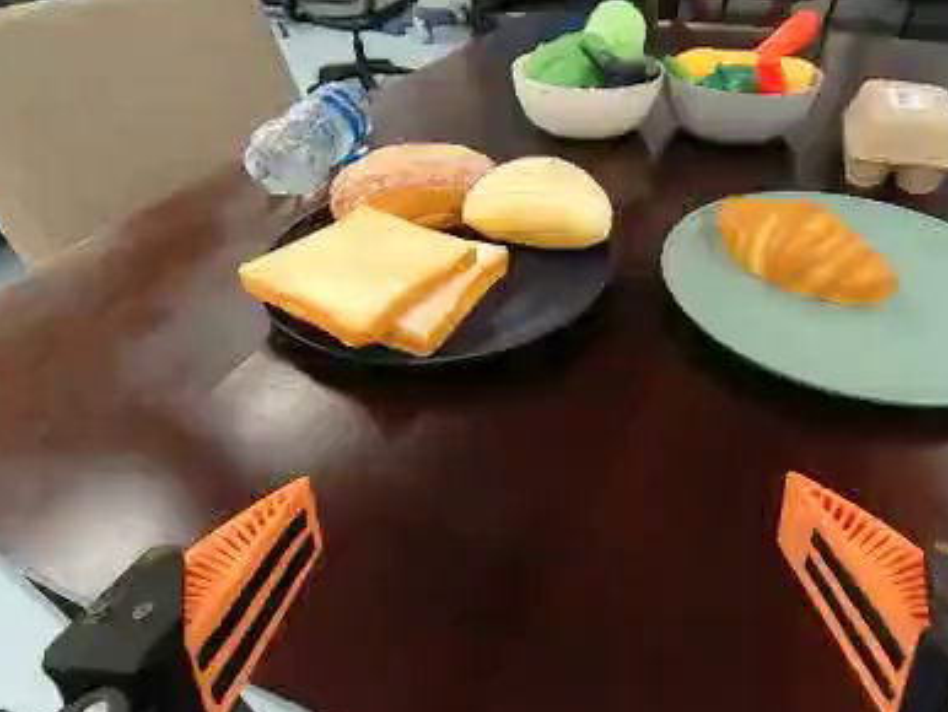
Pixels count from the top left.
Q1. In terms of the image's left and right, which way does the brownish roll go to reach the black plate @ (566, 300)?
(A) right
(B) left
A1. (A)

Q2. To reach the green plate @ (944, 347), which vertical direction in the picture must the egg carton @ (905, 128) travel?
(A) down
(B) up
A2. (A)

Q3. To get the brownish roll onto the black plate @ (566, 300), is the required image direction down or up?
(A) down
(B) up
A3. (A)

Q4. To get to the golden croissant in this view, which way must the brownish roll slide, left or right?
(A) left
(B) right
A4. (B)

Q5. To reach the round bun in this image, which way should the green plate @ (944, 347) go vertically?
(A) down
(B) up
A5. (B)

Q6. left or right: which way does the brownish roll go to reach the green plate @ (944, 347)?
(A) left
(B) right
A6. (B)

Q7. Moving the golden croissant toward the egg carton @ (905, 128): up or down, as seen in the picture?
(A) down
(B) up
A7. (B)

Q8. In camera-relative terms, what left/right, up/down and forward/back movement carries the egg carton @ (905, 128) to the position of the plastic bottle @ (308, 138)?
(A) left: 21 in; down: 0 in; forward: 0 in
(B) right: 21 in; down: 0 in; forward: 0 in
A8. (A)

